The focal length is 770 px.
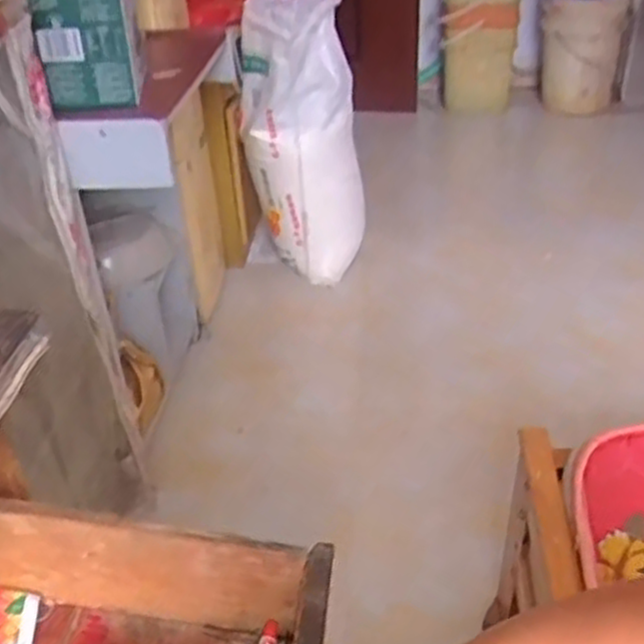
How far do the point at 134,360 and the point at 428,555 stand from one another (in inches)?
26.63

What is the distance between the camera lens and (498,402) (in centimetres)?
166.2

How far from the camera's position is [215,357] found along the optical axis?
1.758 m

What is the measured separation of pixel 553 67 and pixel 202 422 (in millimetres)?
1593

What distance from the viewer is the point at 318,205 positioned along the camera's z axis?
196.5cm

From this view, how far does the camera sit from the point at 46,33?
3.570 ft

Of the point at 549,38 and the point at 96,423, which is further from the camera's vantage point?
the point at 549,38

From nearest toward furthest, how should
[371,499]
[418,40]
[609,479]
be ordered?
[609,479] → [371,499] → [418,40]

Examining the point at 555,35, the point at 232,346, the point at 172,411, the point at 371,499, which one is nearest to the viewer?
the point at 371,499

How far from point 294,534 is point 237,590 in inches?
37.83

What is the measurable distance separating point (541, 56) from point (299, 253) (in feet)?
3.570

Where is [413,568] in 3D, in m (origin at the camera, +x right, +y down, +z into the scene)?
(0.168, 0.451, 1.379)

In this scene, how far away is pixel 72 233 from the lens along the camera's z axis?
1.118 m

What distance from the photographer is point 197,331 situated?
1.871m

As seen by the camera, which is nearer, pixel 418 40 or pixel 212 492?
pixel 212 492

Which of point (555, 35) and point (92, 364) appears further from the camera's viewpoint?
point (555, 35)

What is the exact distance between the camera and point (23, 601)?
1.705 ft

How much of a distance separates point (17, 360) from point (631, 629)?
1.180 ft

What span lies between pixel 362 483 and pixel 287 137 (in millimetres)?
861

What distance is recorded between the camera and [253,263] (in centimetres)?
215.2

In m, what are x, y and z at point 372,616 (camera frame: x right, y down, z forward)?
(0.084, 0.487, 1.242)

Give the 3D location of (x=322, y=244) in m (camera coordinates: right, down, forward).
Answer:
(0.003, -0.200, 2.031)

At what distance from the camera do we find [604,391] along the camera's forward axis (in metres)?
1.694
